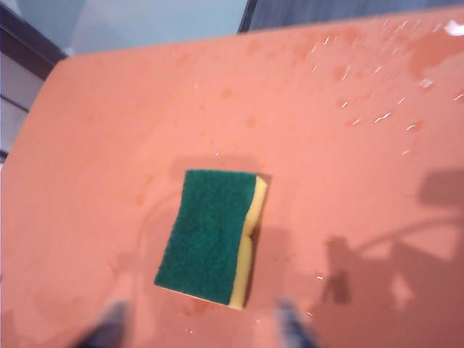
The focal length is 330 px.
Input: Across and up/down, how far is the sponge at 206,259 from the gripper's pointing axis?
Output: 1.6 cm left; 11.0 cm down
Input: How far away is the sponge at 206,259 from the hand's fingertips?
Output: 16.4 cm
